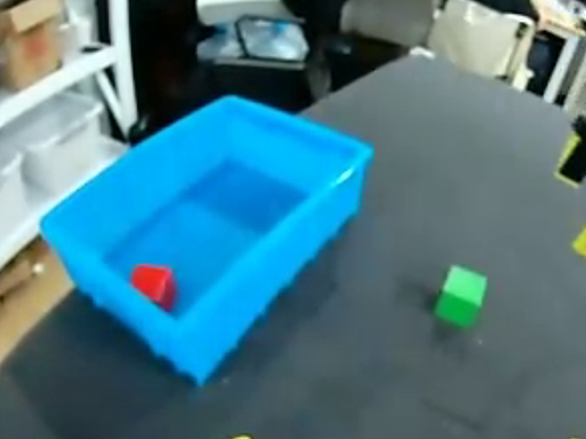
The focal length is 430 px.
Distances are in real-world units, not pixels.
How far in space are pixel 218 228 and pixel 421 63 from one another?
563mm

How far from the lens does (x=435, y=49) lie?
1760mm

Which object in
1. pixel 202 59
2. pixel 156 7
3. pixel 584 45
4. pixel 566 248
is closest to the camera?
pixel 566 248

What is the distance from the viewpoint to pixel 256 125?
40.7 cm

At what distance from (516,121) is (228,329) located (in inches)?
21.90

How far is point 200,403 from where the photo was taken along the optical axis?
0.255 meters

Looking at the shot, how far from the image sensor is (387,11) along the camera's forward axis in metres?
2.826

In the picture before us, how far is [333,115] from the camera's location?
21.88 inches

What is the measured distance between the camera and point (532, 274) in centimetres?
34.5

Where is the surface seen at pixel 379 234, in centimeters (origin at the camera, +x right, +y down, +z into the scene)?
(7.8, 1.3, 37.8)

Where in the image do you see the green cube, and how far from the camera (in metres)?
[462, 295], 0.289 metres

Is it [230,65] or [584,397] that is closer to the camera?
[584,397]

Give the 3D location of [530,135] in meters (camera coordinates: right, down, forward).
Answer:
(0.347, -0.139, 0.563)

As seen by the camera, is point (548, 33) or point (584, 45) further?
point (584, 45)

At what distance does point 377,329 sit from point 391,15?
304.6cm

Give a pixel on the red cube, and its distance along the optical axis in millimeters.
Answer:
(154, 282), 289 millimeters

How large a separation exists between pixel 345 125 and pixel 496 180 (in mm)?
200

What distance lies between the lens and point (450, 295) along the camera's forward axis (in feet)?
0.960

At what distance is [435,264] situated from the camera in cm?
35.1
